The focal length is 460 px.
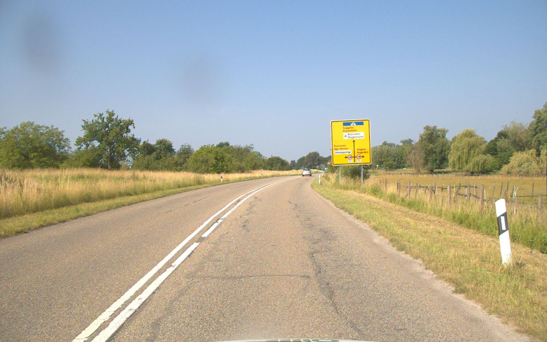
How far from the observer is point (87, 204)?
18592 mm

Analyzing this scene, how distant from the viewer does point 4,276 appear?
647 centimetres

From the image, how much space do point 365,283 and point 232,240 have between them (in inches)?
165

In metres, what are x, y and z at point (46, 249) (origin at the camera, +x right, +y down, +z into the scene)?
(-4.33, 1.45, 8.60)

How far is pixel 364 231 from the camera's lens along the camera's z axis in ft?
36.1

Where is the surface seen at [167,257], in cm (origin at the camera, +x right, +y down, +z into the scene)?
(-187, 145, 780)

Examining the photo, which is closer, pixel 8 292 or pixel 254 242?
pixel 8 292

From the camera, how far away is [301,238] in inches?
392

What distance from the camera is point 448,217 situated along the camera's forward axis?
1768cm

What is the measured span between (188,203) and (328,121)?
63.9ft

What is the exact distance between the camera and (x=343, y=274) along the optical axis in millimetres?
6642

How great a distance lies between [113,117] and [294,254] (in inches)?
2576

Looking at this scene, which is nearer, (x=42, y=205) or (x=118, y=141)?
(x=42, y=205)

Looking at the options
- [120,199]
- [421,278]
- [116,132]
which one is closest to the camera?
[421,278]

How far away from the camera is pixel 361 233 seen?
417 inches

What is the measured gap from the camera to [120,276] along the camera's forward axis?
6.48m

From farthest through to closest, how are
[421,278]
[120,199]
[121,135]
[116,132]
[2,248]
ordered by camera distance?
[121,135] > [116,132] > [120,199] > [2,248] > [421,278]

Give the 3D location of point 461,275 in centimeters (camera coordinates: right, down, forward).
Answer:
(249, 138, 624)

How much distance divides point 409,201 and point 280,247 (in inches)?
607

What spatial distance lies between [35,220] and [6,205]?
5.21 ft

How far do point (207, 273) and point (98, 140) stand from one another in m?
67.1

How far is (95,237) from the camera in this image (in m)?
10.1

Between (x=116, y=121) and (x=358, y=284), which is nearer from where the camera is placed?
(x=358, y=284)
